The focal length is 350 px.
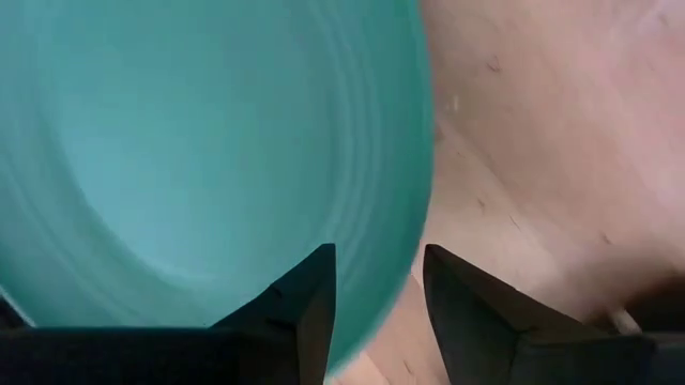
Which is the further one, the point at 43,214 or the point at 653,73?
the point at 43,214

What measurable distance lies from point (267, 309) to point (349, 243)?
8.1cm

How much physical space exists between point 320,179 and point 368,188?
2.2 cm

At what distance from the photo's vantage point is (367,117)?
13.0 centimetres

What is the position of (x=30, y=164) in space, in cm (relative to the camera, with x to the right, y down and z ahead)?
(-17.4, -1.8, 19.0)

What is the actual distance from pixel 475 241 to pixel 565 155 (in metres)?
0.04

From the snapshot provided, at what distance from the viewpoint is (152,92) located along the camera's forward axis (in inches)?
6.29

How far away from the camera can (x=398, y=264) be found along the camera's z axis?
12.5 centimetres

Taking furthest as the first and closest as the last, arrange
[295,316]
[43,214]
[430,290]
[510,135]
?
[43,214] > [510,135] > [430,290] > [295,316]

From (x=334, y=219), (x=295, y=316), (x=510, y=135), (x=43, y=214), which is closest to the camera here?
(x=295, y=316)

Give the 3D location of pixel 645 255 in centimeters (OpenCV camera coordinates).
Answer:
(10.6, 2.1, 12.1)

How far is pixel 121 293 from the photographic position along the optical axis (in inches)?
7.54

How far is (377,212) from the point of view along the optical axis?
133 millimetres

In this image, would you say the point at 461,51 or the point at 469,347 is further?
the point at 461,51

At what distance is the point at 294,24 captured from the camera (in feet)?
0.42

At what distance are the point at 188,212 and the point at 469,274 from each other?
0.471 feet

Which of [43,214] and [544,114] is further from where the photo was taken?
[43,214]

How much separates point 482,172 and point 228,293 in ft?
0.45

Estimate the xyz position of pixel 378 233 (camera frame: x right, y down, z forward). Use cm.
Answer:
(1.3, 1.4, 13.2)

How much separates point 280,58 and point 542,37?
0.304ft

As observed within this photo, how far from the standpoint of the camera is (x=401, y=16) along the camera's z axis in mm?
116

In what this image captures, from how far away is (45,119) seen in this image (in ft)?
0.61

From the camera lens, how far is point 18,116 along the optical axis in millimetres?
185
